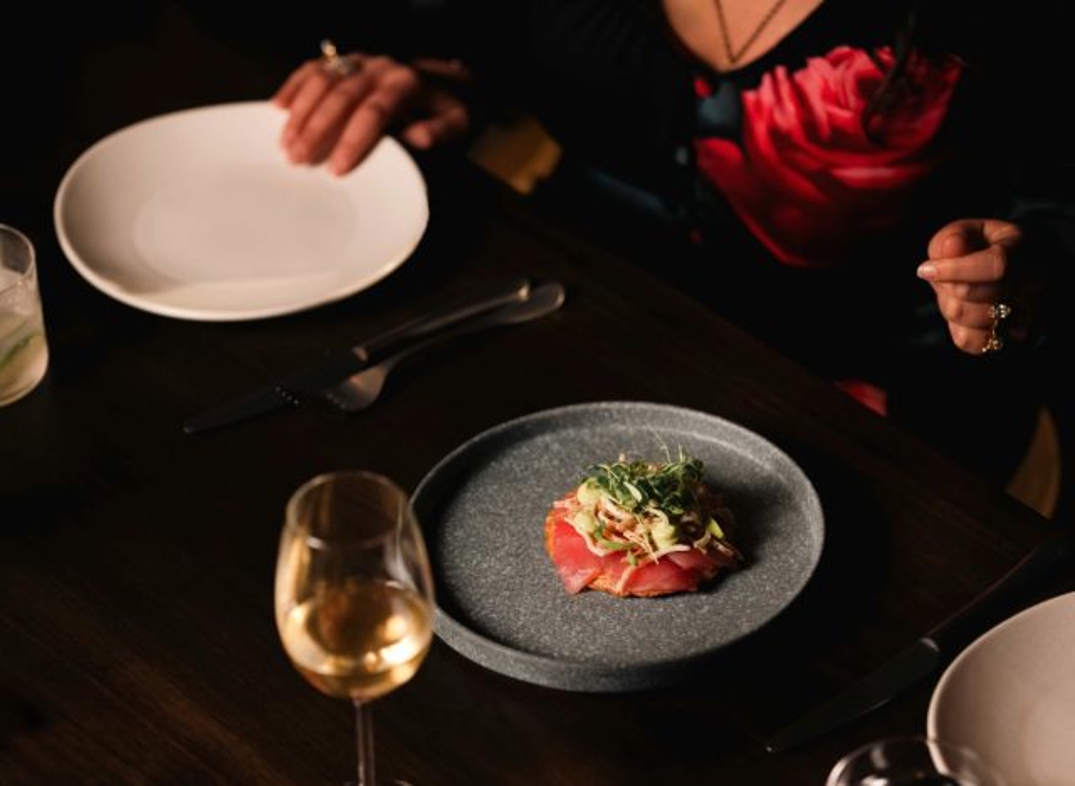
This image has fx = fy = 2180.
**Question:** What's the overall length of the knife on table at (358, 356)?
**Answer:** approximately 0.23 meters

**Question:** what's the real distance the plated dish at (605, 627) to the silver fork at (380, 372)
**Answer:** approximately 0.26 meters

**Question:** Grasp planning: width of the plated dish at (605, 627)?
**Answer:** approximately 0.22 meters

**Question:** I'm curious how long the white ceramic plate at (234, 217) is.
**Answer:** approximately 0.26 meters

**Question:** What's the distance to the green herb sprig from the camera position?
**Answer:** approximately 1.20 meters

